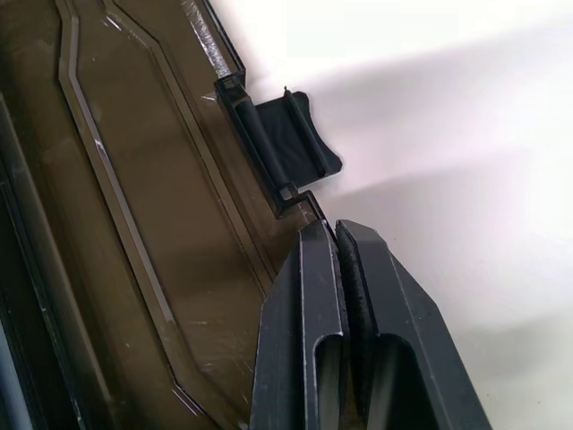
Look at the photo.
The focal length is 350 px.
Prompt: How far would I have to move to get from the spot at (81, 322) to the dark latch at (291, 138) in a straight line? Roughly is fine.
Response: Roughly 0.08 metres in a straight line.

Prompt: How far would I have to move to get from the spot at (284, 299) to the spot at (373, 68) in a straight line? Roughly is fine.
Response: Roughly 0.10 metres in a straight line.

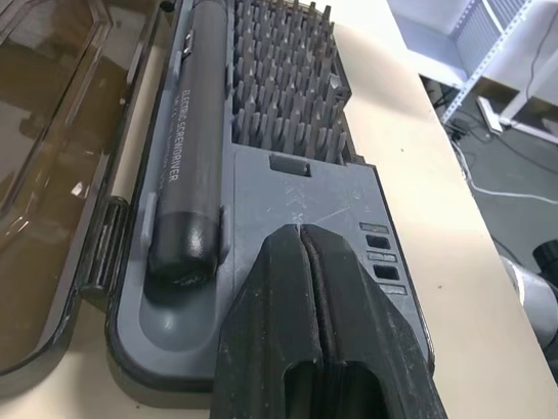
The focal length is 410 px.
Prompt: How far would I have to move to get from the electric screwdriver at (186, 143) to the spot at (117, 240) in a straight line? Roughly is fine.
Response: Roughly 0.03 metres in a straight line.

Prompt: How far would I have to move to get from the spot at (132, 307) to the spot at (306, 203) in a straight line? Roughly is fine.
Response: Roughly 0.06 metres in a straight line.

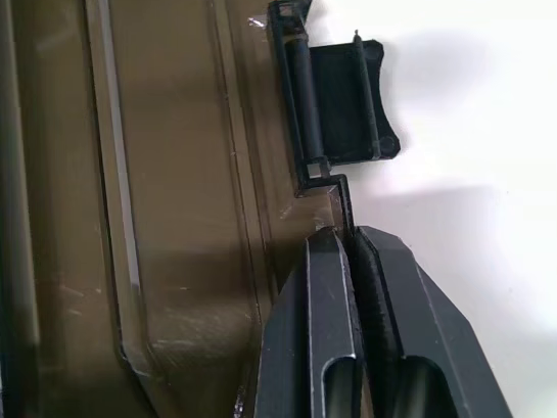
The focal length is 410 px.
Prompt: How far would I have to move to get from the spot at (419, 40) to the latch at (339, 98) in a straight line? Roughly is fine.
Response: Roughly 0.04 metres in a straight line.

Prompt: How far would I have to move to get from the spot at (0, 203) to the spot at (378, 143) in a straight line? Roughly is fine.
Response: Roughly 0.09 metres in a straight line.

